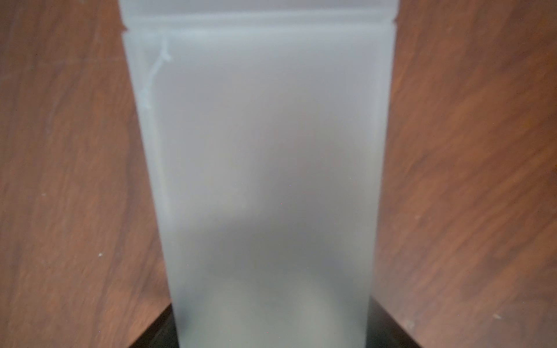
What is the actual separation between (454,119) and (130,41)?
5.03 inches

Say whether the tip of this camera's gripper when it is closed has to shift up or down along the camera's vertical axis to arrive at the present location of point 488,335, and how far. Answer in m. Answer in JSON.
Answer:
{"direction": "down", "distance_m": 0.026}

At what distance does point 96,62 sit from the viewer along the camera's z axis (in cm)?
7.4

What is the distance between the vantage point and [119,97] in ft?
0.251

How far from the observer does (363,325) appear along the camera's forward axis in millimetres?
76

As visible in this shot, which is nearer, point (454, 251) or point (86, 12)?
point (86, 12)

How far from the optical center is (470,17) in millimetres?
70

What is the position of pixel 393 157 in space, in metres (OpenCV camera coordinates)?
(0.050, -0.009, 0.081)

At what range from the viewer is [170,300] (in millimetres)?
98

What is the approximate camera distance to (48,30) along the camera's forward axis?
0.233 ft

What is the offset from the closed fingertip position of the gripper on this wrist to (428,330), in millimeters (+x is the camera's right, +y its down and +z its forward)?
(80, 23, 6)

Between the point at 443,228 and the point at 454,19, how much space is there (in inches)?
3.05

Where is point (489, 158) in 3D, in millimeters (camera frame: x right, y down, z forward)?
(90, -8, 81)

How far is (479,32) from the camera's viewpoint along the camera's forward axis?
7.1 centimetres

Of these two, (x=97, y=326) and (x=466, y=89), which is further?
(x=97, y=326)

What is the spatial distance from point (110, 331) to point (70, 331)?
0.071 feet

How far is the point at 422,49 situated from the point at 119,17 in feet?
0.367

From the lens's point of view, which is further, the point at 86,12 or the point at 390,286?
the point at 390,286

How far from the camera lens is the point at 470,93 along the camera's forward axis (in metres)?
0.076

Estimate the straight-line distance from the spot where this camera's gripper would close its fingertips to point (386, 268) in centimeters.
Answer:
5.4

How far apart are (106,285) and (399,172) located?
0.145 meters

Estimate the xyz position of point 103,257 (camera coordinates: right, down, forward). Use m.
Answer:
(-0.081, 0.035, 0.092)

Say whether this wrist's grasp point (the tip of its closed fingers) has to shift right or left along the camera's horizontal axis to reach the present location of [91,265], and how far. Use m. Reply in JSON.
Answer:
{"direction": "left", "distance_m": 0.088}

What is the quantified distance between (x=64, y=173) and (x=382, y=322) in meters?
0.138

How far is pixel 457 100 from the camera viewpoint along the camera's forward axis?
7.6cm
